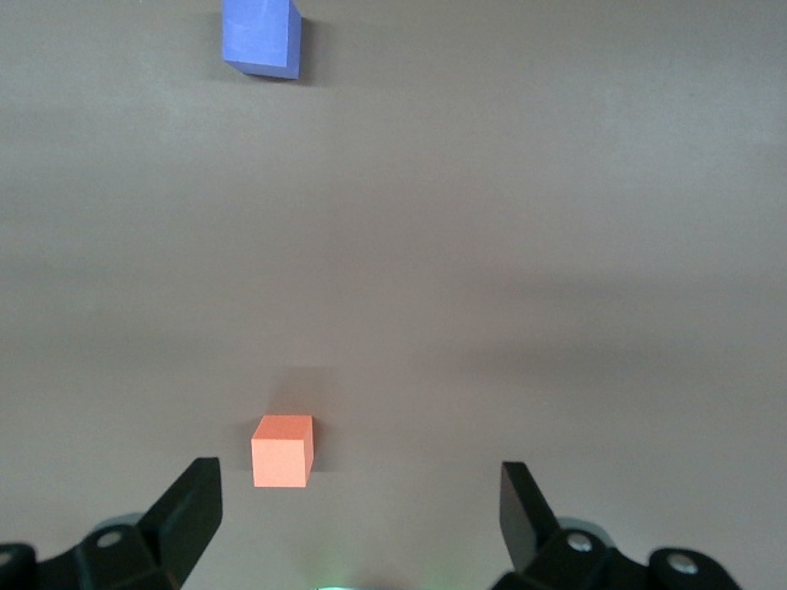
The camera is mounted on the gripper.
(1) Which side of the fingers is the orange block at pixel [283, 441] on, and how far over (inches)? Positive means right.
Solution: -4.5
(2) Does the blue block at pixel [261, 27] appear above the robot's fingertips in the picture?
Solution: yes
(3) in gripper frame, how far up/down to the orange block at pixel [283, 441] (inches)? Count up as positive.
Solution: -5.9
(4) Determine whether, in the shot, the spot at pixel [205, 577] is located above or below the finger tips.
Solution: below
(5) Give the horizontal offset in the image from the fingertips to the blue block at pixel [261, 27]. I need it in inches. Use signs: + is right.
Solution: -4.3
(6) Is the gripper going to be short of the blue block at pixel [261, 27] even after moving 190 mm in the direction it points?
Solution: yes
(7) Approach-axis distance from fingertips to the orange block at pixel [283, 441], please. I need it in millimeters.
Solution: 364
